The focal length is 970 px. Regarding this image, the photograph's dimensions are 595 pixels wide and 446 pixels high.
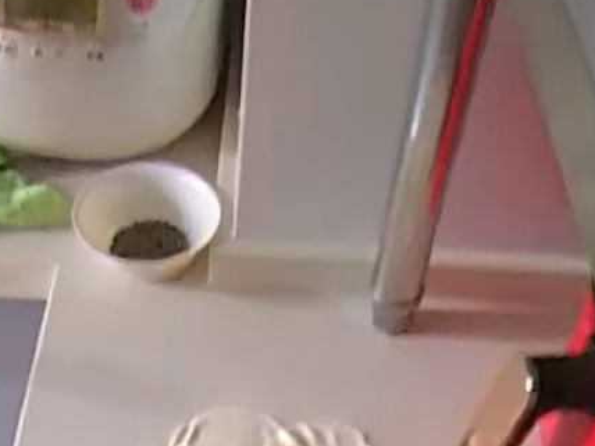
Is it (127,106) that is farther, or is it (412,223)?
(127,106)

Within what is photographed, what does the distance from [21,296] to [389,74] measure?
1.121ft

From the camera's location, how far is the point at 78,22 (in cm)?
74.5

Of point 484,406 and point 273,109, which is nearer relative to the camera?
point 484,406

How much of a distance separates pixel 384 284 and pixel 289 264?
0.239 ft

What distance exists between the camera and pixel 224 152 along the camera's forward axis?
811 millimetres

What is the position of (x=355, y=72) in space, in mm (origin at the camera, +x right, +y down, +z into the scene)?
(40, -105, 686)

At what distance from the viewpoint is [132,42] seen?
757 millimetres

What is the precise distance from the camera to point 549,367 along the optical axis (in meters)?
0.53

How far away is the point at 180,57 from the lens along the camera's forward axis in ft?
2.51

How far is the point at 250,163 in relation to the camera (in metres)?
0.81

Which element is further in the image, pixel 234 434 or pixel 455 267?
pixel 455 267

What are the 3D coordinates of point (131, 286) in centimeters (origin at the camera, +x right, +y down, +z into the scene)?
(-12.9, 5.0, 74.8)

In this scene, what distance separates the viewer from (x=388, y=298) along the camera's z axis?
728 millimetres

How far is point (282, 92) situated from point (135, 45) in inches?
4.98

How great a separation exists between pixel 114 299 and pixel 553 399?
35.4 cm

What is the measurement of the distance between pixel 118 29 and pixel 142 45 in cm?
2.3

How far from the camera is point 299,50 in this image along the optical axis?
2.249ft

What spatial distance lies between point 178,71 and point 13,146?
16.8 centimetres

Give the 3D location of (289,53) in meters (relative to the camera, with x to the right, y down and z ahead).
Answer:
(-0.006, -0.121, 0.697)

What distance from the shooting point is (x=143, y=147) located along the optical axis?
826 mm
